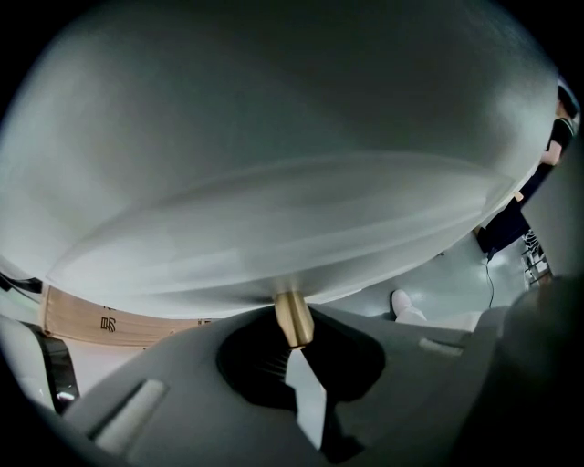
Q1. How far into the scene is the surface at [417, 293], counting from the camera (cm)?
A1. Around 59.5 cm.

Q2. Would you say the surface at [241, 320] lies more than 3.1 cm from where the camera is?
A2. yes

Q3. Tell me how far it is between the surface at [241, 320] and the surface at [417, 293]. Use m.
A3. Roughly 0.948 m in a straight line.

